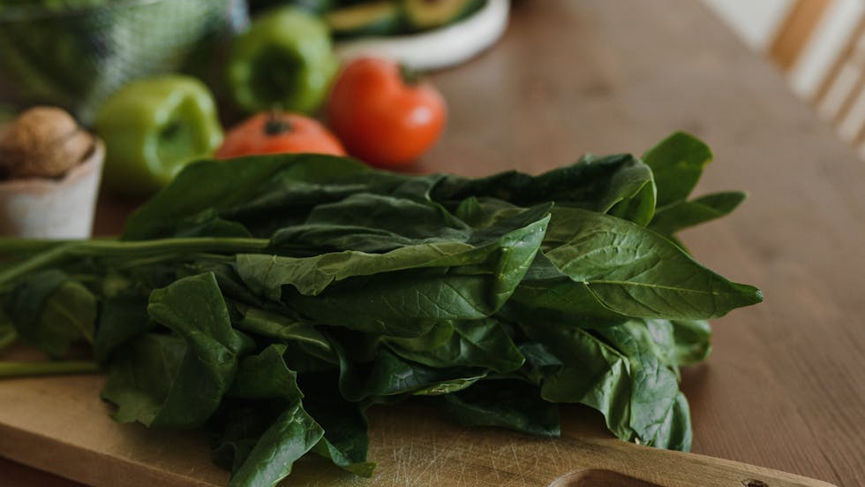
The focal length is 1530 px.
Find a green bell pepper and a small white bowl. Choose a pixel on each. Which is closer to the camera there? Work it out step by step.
Green bell pepper: pixel (155, 131), depth: about 90.1 cm
Small white bowl: pixel (27, 201), depth: about 78.7 cm
Depths: 78.7 < 90.1
Closer to the camera: small white bowl
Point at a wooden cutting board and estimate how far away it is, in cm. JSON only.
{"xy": [417, 483], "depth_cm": 63.5}
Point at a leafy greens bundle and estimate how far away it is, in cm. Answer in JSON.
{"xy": [368, 306], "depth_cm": 61.9}
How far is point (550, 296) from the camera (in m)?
0.624
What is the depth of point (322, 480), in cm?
63.9
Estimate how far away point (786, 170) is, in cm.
88.7
